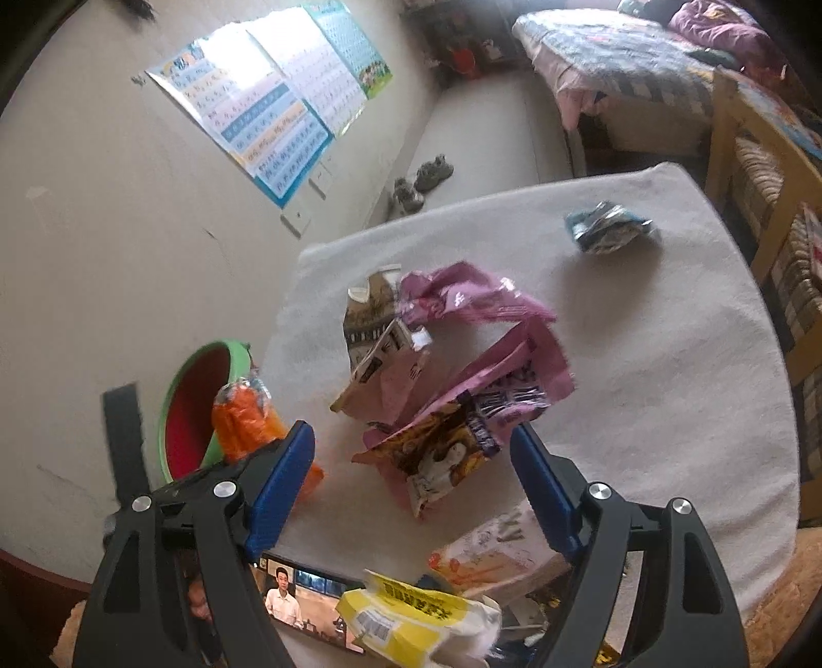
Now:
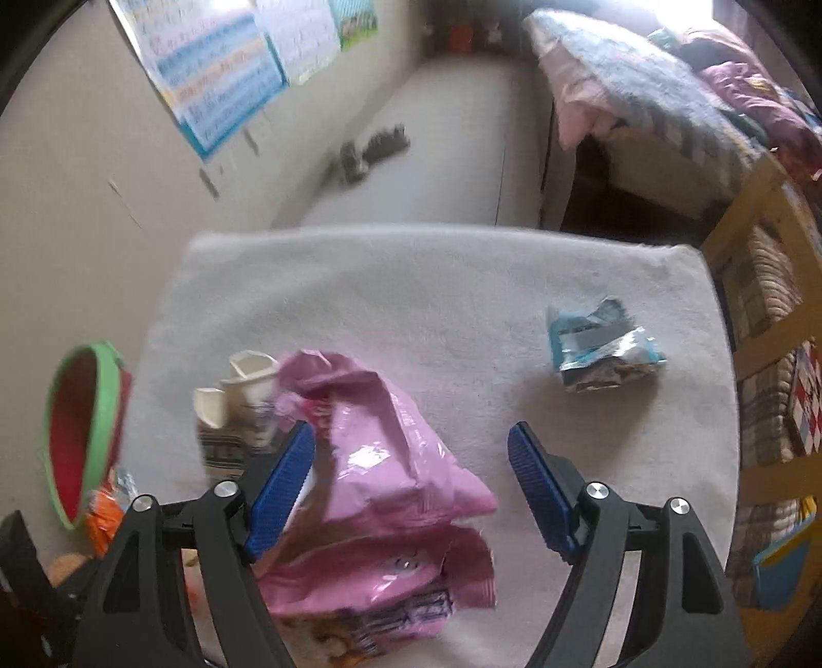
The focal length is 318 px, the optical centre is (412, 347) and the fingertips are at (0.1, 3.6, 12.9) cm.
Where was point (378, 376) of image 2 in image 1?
[465, 263]
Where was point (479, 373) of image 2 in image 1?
[530, 266]
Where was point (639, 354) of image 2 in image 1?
[622, 216]
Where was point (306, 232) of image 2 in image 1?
[392, 223]
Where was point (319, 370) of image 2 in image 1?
[424, 282]
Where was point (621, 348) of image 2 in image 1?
[608, 215]
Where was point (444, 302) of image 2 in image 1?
[496, 235]
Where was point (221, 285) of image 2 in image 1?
[333, 269]
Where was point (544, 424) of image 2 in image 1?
[581, 285]
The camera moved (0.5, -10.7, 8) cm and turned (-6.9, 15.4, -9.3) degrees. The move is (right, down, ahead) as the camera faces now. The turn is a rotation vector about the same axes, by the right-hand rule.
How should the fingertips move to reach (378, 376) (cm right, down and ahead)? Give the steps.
Same point in image 1: (465, 263)
Lens distortion: small
Without the rotation = (465, 263) rotated by (6.9, -15.4, 9.3) degrees = (396, 225)
Disparity in y = 225 - 376 = -151 px
Pixels from centre = 225 - 347 = -122 px
Depth = (focal length * move down - pixels from centre * move ahead) / disparity = (318 * (-10.7) - (-122) * 8) / (-151) = (-3402.6 - (-976)) / (-151) = -2426.6 / (-151) = 16.1 cm
Right of the camera = (x - centre x) * depth / focal length = (378 - 412) * 16.1 / 318 = -1.7 cm
Down from the camera = (y - centre y) * depth / focal length = (376 - 347) * 16.1 / 318 = 1.5 cm
Offset = (right, down, depth) - fingertips = (-1.7, 1.5, 16.1) - (0.1, 3.6, 12.9) = (-1.8, -2.1, 3.2) cm
Would the fingertips close on that exact spot? no
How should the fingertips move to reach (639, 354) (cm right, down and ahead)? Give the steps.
Same point in image 1: (622, 216)
Lens distortion: too large to triangulate
Estimated depth ≈ 13.9 cm
Right of the camera ≈ 12.2 cm
Down from the camera ≈ 0.4 cm
Offset = (right, down, depth) - fingertips = (12.2, 0.4, 13.9) - (0.1, 3.6, 12.9) = (12.1, -3.2, 1.0) cm
Would the fingertips close on that exact spot? no
